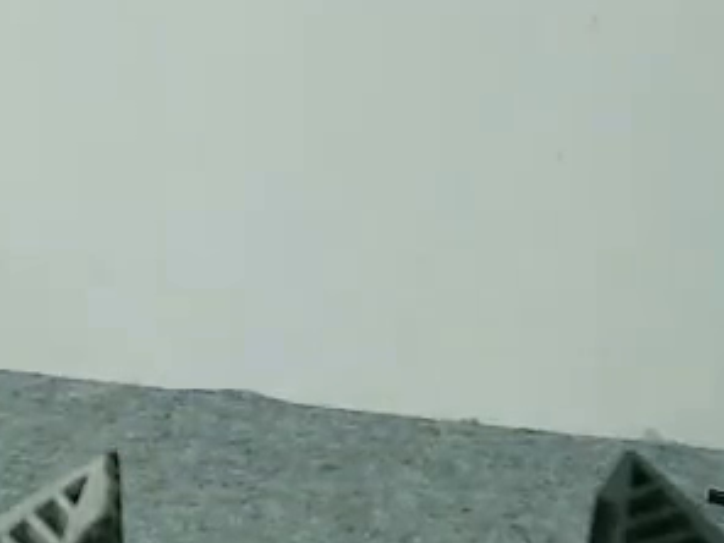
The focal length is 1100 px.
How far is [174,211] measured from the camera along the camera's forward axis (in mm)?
481

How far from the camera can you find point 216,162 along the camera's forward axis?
471 millimetres

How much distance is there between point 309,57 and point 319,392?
154 millimetres

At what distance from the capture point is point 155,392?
0.504 metres

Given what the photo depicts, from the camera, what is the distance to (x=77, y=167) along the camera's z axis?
1.561 ft

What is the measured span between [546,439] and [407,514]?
9.0 cm

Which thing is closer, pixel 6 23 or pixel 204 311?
pixel 6 23

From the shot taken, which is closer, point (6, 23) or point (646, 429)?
point (6, 23)

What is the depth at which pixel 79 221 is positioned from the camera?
0.485m

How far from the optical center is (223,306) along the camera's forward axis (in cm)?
49.6

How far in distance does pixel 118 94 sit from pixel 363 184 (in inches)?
4.36

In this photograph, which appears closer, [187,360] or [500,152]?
[500,152]

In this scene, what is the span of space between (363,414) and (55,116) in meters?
0.191

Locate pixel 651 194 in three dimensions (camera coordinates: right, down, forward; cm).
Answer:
(11.6, -3.1, 46.5)

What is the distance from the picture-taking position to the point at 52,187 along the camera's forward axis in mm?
480

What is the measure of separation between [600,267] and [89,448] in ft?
0.749

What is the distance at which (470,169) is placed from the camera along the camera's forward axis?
46.6 cm

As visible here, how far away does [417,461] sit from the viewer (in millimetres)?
470

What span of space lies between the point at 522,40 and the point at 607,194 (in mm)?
73

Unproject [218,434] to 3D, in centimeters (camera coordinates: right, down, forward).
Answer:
(-6.2, 7.1, 47.5)

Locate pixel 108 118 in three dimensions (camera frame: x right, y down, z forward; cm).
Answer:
(-10.8, -6.6, 46.7)
